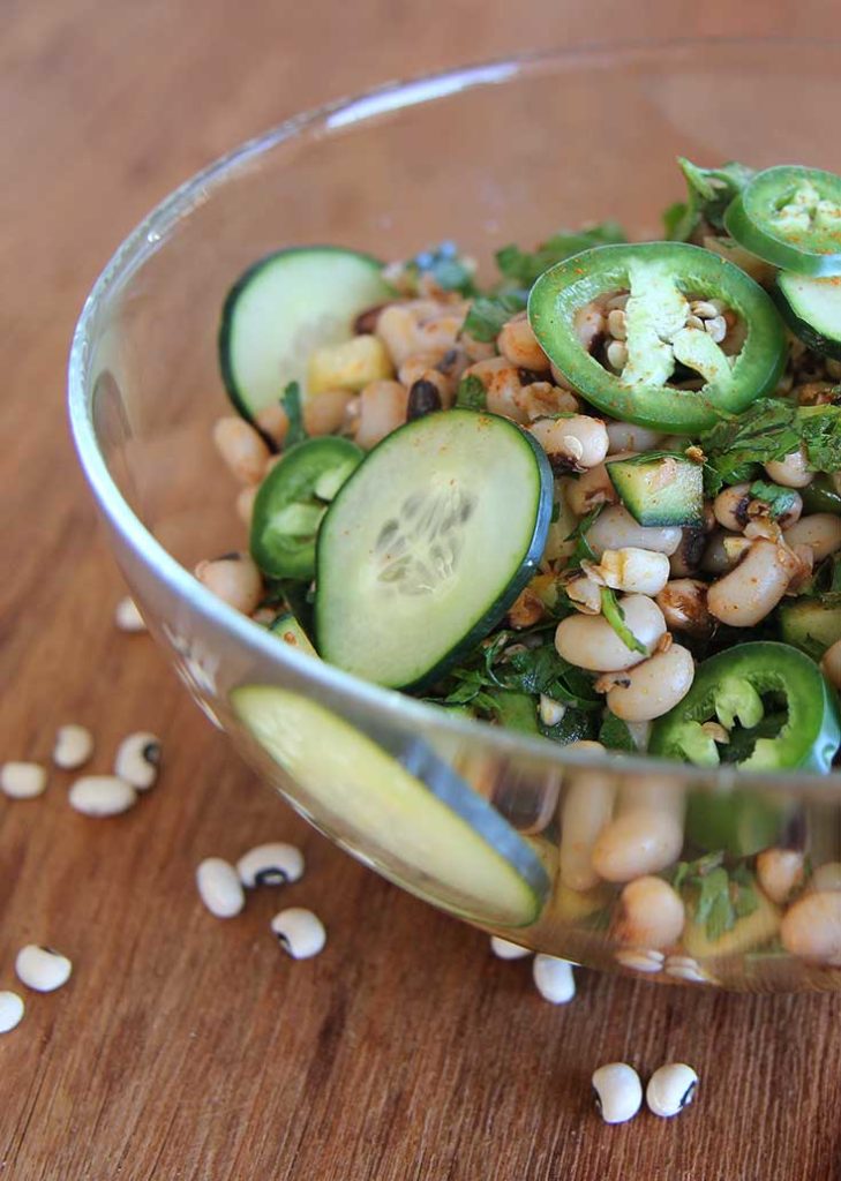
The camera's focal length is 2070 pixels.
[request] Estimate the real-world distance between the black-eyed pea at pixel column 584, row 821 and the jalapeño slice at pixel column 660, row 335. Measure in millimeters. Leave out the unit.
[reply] 60
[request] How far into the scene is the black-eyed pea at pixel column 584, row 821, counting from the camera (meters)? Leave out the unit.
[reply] 0.198
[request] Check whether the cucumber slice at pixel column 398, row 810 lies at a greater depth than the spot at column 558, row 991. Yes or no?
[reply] no
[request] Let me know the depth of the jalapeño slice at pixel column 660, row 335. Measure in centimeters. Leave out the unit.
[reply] 22.9
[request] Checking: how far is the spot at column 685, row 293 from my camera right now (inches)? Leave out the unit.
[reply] 9.2
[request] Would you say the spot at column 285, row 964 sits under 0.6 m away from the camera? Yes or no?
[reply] yes
